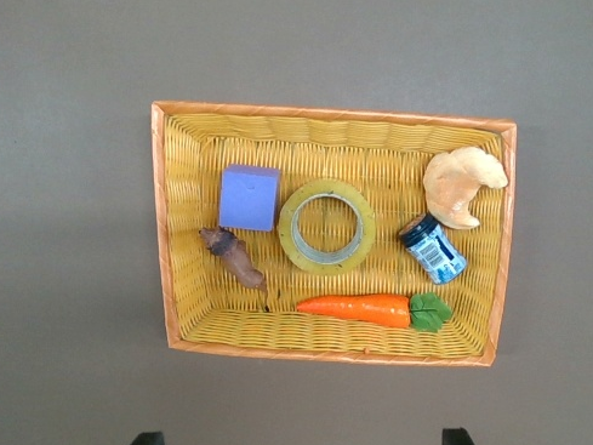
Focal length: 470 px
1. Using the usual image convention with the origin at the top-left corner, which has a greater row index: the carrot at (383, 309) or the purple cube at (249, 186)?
the carrot
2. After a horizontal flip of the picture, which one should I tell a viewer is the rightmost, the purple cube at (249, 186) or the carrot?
the purple cube
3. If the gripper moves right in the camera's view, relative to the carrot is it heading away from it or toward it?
toward it
